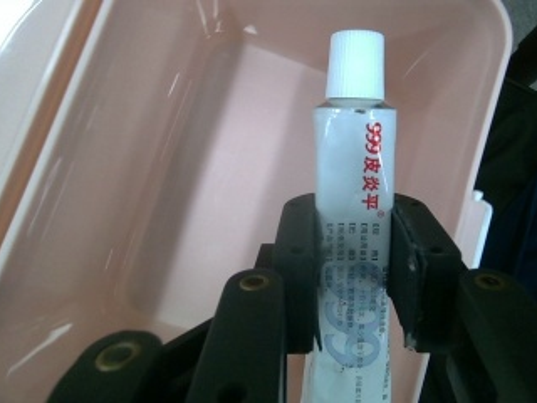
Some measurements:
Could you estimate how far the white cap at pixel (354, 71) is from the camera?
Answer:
roughly 9 cm
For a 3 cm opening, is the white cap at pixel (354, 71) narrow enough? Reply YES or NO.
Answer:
YES
